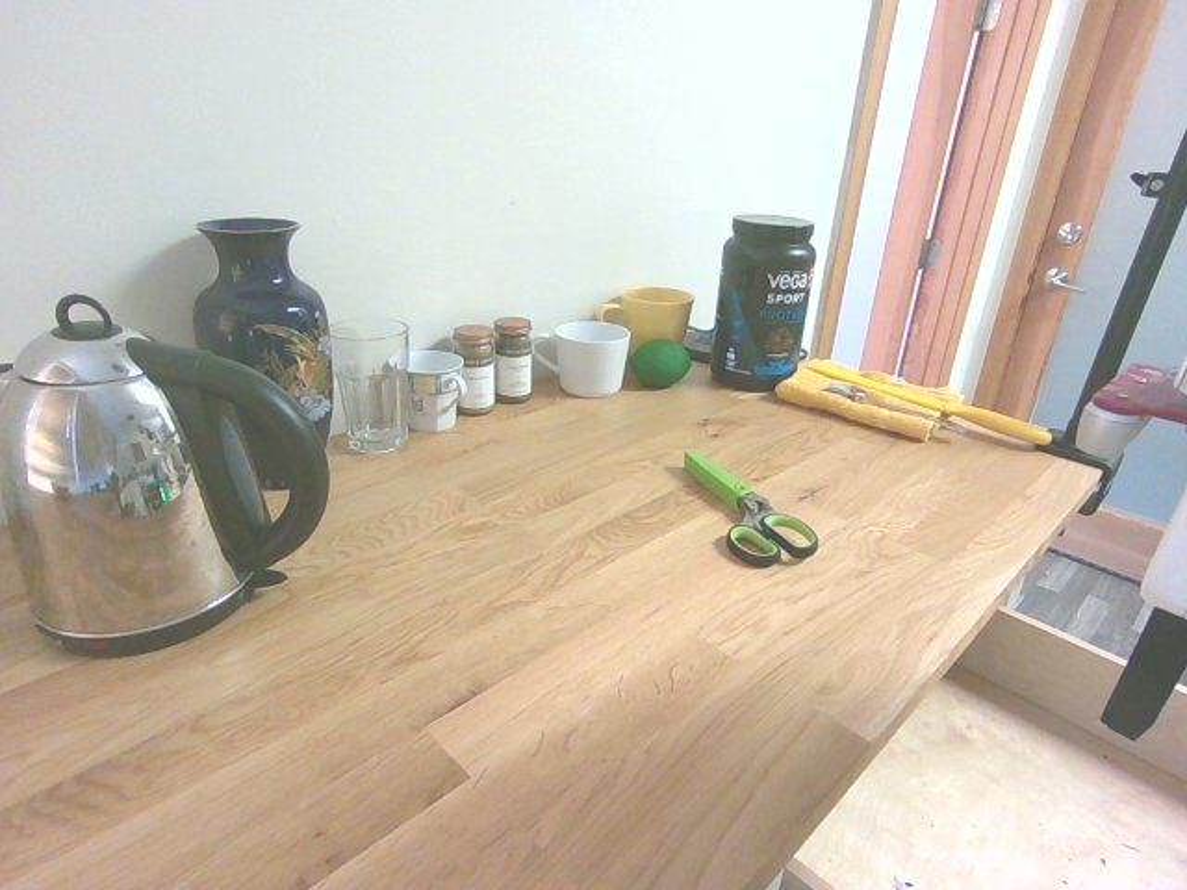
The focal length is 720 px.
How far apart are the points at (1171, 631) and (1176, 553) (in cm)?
6.9
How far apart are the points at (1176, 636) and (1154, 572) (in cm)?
6.3
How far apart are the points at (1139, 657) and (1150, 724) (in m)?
0.041
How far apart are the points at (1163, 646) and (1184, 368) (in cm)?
13.9
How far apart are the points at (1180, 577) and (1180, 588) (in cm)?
0.5
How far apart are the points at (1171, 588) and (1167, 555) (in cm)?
1.5
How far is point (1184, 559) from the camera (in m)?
0.305
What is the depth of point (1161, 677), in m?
0.361
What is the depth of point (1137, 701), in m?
0.374
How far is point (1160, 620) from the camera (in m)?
0.351
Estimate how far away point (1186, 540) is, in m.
0.304
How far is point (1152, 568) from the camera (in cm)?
31.5
